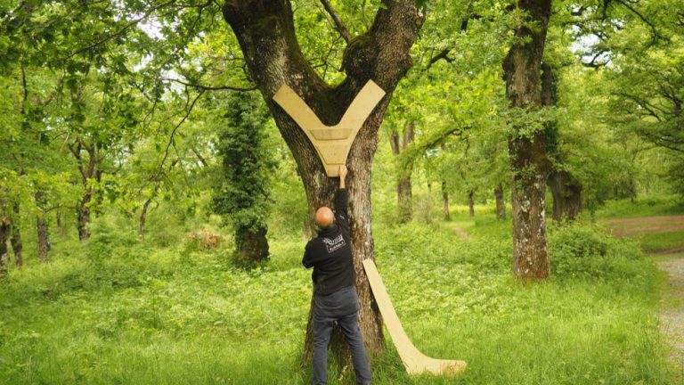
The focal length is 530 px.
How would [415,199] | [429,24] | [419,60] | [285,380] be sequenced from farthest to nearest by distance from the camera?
[415,199] > [429,24] > [419,60] > [285,380]

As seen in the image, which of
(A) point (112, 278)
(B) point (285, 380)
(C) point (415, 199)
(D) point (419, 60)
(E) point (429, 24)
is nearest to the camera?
(B) point (285, 380)

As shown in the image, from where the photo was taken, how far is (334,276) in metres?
5.54

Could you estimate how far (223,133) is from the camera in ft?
62.5

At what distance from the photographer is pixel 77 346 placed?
27.0ft

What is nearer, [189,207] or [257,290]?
[189,207]

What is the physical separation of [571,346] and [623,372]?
1082 mm

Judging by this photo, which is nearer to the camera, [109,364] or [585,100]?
[109,364]

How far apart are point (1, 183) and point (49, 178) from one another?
3.80 feet

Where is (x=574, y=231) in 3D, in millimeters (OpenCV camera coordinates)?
(7200, 1198, 16359)

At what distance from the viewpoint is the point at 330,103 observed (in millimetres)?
5883

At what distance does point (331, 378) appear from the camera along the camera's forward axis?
18.3 feet

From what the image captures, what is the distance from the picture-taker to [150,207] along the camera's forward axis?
112ft

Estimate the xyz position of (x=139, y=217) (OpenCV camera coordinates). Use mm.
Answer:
(-14263, 1724, 37250)

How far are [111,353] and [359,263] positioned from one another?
14.1 feet

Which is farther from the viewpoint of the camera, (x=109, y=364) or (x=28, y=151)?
(x=28, y=151)

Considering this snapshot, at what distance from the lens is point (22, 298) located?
14734 mm

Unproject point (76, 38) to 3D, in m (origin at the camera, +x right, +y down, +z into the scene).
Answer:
(-3.31, -1.91, 6.58)

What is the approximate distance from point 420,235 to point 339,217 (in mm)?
17079

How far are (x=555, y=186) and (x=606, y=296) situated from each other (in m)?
13.3

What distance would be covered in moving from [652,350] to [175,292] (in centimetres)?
1004

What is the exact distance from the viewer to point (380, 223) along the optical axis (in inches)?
1207

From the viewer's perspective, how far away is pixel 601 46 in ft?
64.4
